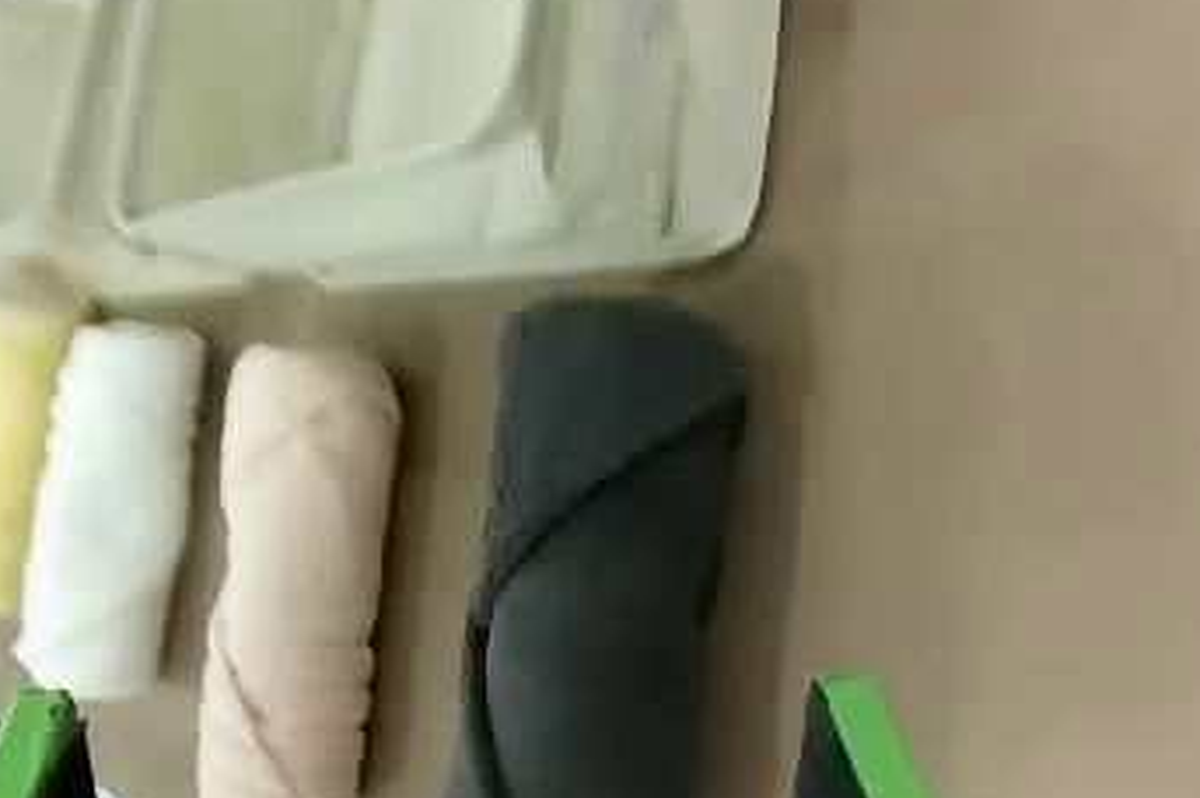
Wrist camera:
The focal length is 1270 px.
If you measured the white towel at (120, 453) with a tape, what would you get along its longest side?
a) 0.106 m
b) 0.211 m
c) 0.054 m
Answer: b
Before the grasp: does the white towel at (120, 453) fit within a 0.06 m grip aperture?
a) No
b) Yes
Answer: a
